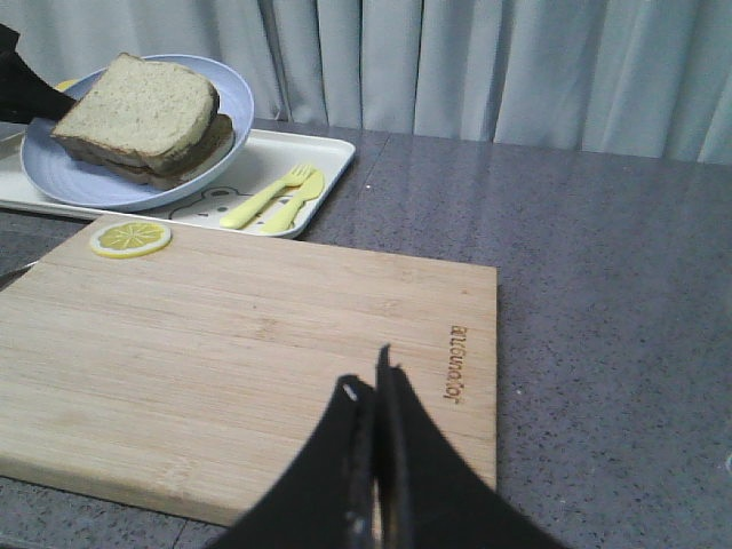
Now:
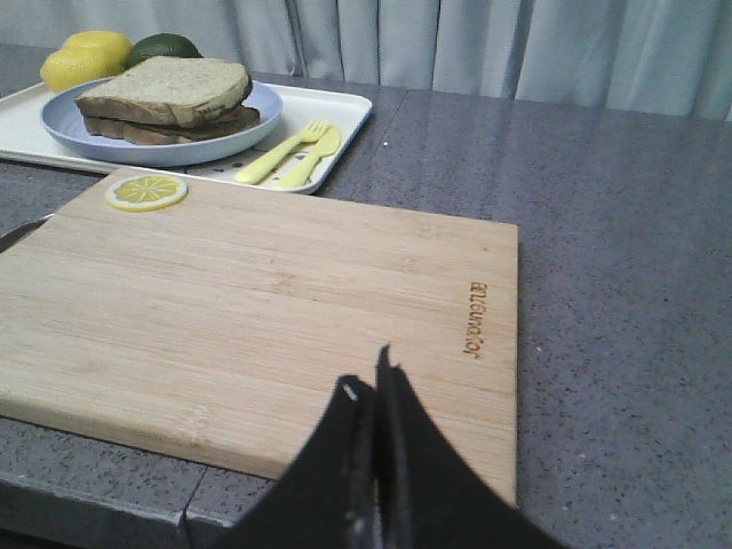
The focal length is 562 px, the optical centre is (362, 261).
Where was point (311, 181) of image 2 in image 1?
[295, 225]
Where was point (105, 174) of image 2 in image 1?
[89, 220]
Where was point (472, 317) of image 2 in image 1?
[453, 361]
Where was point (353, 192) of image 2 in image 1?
[336, 236]
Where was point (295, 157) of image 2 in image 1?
[279, 201]
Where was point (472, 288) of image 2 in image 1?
[453, 332]
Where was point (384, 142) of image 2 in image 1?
[367, 185]
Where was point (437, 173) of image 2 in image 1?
[418, 215]
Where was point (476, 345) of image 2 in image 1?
[456, 390]
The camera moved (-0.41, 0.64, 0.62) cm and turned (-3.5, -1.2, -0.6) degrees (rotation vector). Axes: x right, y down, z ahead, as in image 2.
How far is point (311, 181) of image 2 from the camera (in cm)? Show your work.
In image 1: (295, 225)
Lens distortion: small
With the camera's turn undone = (295, 225) rotated by (3.5, 1.2, 0.6) degrees = (307, 190)
Parallax in y = 190 − 181 = 9 px, too small to triangulate
Depth ≈ 49.5 cm
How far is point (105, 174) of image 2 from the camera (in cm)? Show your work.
In image 1: (89, 220)
Lens distortion: small
With the camera's turn undone = (89, 220) rotated by (3.5, 1.2, 0.6) degrees = (102, 183)
Parallax in y = 183 − 174 = 9 px, too small to triangulate
Depth ≈ 49.3 cm
